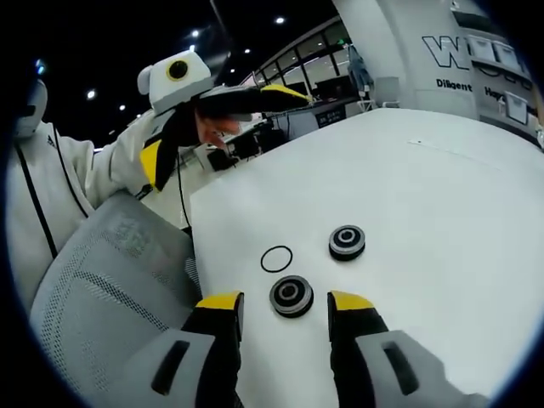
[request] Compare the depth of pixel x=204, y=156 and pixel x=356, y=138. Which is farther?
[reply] pixel x=204, y=156
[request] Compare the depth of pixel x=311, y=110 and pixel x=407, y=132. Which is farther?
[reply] pixel x=311, y=110
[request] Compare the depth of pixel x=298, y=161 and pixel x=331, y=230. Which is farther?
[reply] pixel x=298, y=161
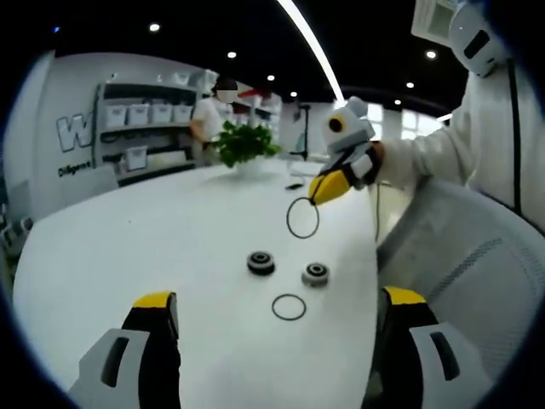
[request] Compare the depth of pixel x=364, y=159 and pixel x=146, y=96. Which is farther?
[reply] pixel x=146, y=96
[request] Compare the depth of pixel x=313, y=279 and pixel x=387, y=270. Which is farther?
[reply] pixel x=387, y=270
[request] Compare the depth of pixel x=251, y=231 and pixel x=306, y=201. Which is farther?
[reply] pixel x=306, y=201
